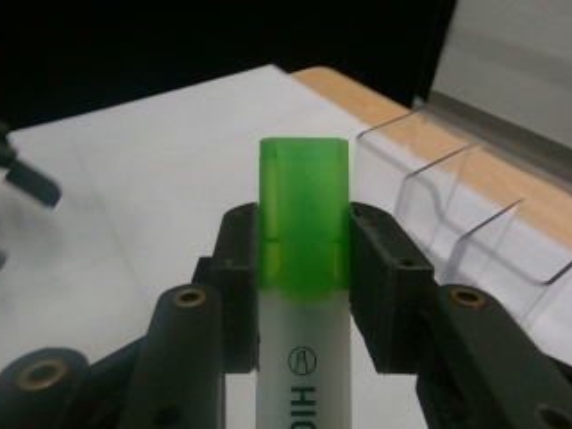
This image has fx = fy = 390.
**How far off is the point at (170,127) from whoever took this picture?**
approximately 44cm

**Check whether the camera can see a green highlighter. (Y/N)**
Y

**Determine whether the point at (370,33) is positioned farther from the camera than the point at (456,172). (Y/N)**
Y

